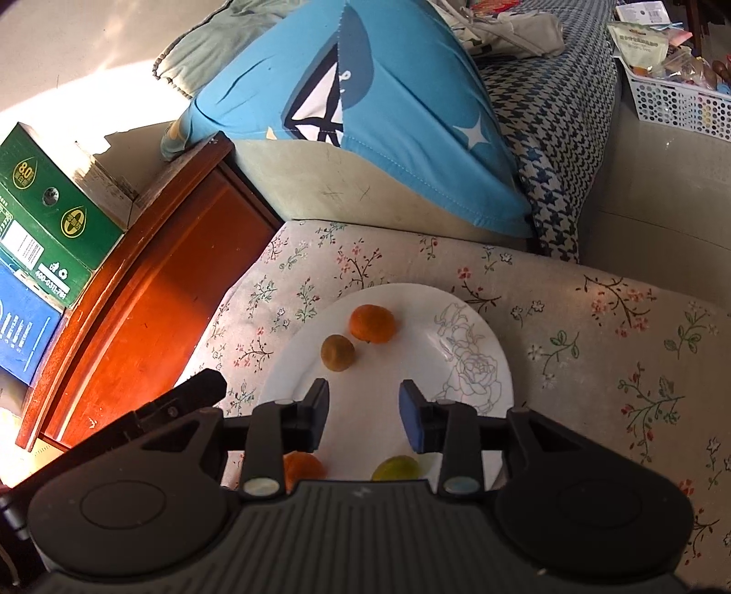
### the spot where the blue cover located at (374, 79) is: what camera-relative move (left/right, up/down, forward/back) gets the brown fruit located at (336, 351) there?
Right 26 mm; up 172 mm; back 76 mm.

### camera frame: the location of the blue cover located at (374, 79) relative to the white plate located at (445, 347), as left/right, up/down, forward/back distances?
Left 48 mm; up 166 mm; back 46 mm.

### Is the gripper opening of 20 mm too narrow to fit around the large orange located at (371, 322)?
Yes.

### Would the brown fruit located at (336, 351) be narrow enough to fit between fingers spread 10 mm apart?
No.

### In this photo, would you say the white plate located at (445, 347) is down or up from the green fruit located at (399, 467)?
Up.

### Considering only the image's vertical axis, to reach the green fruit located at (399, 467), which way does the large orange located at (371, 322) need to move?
Down.

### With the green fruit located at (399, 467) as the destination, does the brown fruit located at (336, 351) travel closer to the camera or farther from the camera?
Closer.

